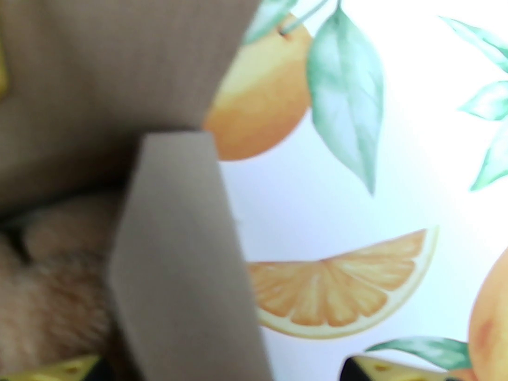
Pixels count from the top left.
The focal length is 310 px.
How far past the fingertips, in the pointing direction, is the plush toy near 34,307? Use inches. 0.6 in.
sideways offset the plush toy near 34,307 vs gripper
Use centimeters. 7.5 cm to the left.
